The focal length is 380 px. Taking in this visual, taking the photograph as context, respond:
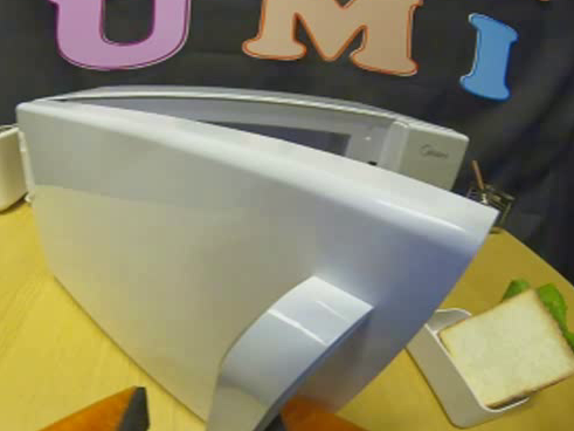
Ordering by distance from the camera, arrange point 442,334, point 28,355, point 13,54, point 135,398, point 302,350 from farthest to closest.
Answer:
point 13,54 > point 442,334 > point 28,355 > point 135,398 > point 302,350

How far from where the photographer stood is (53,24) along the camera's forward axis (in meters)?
0.54

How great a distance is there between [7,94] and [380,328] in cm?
81.7

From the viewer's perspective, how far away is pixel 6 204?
482mm

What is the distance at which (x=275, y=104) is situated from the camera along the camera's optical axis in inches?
12.47

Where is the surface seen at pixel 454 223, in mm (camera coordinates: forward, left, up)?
(87, -42, -1)

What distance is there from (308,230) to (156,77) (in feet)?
2.14

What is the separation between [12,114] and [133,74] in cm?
27.9

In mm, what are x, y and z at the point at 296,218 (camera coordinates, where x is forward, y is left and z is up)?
(109, -3, -1)

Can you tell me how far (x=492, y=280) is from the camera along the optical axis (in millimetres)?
510

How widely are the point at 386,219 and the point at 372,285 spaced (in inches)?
0.87

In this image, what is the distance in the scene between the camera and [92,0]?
0.53m

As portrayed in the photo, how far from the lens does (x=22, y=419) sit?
18.0 centimetres

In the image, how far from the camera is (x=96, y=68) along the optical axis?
60.4 cm

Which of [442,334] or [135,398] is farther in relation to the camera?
[442,334]

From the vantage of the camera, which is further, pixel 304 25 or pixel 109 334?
pixel 304 25

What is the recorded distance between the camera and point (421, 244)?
3.50 inches

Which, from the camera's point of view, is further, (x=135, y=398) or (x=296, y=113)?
(x=296, y=113)

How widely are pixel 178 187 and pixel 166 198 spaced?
11mm

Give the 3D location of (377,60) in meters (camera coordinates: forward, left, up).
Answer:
(0.663, -0.190, 0.342)

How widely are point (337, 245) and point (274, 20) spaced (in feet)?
2.10

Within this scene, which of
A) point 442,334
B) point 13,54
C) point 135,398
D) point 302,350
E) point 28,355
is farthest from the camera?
point 13,54

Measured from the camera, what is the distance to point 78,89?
0.62 metres
